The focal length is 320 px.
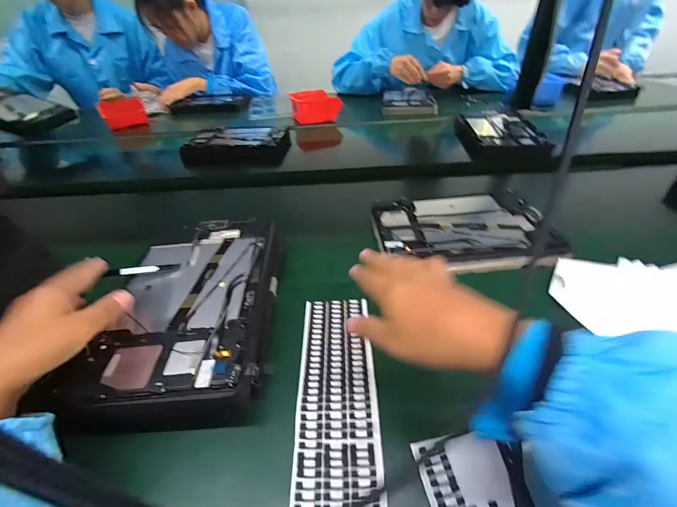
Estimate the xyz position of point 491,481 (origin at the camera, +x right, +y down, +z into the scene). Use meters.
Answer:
(0.111, 0.167, 0.231)

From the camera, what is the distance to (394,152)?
1.303m

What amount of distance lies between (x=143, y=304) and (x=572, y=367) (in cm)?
36.6

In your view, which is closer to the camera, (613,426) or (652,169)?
(613,426)

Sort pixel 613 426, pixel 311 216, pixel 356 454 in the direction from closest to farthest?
pixel 613 426 → pixel 356 454 → pixel 311 216

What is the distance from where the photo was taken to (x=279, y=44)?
1856 millimetres

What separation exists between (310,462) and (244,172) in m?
0.812

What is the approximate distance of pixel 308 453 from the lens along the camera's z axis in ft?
0.836

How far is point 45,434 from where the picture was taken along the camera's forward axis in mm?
209

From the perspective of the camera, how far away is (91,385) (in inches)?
9.96

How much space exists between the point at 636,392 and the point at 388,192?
0.900 meters

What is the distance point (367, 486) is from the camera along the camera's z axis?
23.6 centimetres

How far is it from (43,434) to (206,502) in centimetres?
13.1

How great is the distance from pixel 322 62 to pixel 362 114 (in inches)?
37.31

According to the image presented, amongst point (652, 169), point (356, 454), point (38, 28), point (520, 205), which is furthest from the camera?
point (38, 28)

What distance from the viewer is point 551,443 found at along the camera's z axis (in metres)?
0.147

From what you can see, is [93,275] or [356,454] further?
[93,275]

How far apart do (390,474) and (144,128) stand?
1.188m

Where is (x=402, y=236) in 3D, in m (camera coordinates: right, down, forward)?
(0.090, -0.024, 0.445)

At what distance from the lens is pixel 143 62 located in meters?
1.214

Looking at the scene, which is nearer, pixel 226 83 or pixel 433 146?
pixel 226 83

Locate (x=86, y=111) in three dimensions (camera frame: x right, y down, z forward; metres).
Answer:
(-0.957, -0.540, 1.204)

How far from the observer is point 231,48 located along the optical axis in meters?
1.131
